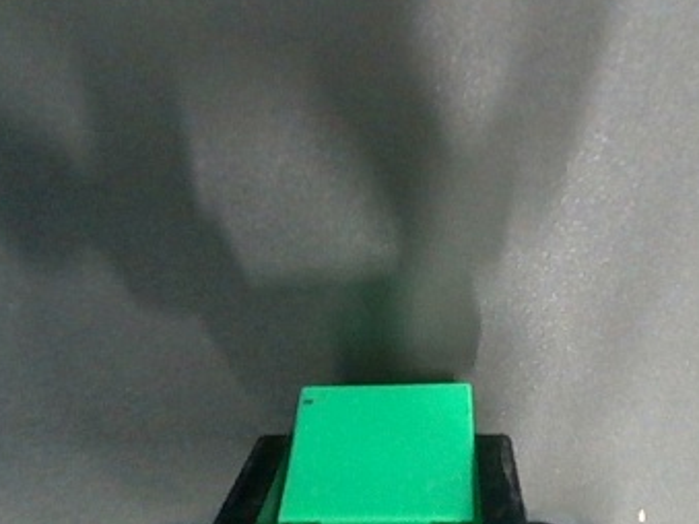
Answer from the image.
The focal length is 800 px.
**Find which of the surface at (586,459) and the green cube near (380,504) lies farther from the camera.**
the surface at (586,459)

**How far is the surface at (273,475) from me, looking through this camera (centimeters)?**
14.9 cm

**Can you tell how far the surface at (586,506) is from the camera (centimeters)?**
20.0 cm

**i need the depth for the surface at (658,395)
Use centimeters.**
17.6 cm

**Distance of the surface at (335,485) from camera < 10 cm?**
no

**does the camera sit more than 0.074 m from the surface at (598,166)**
yes

